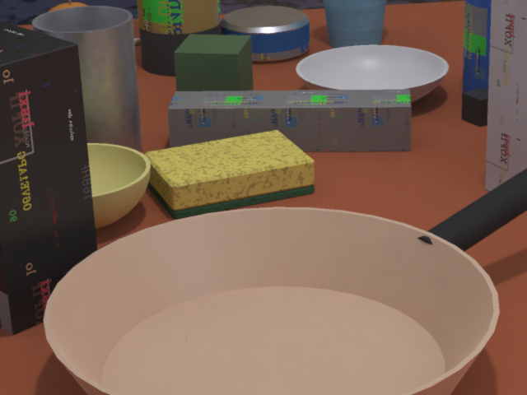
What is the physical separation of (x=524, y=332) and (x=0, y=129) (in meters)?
0.315

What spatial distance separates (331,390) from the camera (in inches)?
27.10

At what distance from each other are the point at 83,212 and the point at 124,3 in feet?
11.606

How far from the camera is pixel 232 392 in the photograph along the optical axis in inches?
27.15

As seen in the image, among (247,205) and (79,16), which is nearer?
(247,205)

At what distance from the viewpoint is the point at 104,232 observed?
0.892 meters

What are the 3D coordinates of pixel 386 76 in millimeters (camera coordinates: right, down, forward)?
(109, -106, 1159)

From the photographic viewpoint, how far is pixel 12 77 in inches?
28.18

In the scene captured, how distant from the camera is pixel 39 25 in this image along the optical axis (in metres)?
0.994

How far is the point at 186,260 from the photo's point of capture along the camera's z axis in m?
0.792

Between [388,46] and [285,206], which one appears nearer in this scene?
[285,206]

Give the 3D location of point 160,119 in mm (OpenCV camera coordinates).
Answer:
(-86, -65, 1097)

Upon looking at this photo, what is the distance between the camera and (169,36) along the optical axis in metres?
1.189

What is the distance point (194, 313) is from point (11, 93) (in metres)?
0.168

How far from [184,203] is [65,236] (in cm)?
14.8

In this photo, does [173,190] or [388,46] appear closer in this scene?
[173,190]

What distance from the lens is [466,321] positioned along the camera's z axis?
27.89 inches
